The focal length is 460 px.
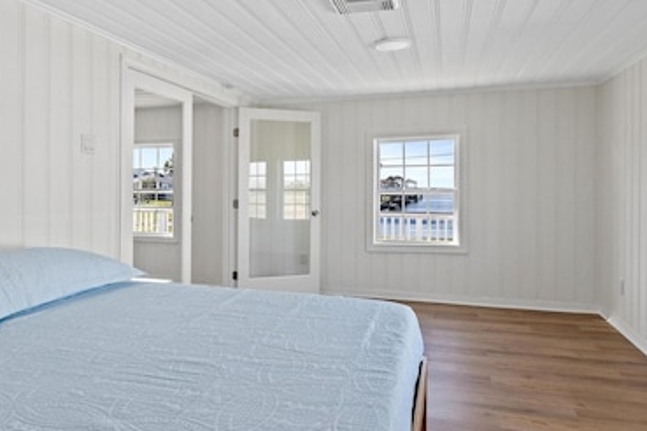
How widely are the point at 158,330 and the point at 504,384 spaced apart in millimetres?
2351

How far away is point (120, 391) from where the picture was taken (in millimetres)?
1235

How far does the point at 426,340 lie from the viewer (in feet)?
13.0

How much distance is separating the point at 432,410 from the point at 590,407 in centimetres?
93

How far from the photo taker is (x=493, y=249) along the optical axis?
17.0ft

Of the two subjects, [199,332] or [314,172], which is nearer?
[199,332]

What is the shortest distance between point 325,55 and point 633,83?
101 inches

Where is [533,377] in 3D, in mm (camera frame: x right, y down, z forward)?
(1394, 1072, 3264)

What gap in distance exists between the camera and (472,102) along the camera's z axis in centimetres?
513

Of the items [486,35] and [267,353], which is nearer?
[267,353]

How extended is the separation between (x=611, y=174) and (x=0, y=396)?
16.3ft

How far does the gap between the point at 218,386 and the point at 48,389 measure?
45cm

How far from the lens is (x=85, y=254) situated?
244 centimetres

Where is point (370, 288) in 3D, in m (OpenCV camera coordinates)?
(0.53, 0.83, 5.52)

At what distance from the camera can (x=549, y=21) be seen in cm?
294

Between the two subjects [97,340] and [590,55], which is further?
[590,55]

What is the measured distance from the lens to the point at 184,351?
154cm

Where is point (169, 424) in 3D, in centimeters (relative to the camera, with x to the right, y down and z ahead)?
(-36, 47, 107)

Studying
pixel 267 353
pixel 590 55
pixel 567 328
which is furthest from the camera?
pixel 567 328

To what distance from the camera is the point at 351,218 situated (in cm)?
554

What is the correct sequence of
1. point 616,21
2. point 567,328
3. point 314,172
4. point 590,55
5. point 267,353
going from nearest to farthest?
point 267,353
point 616,21
point 590,55
point 567,328
point 314,172

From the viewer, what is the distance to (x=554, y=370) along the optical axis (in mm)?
3405

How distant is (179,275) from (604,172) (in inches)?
166
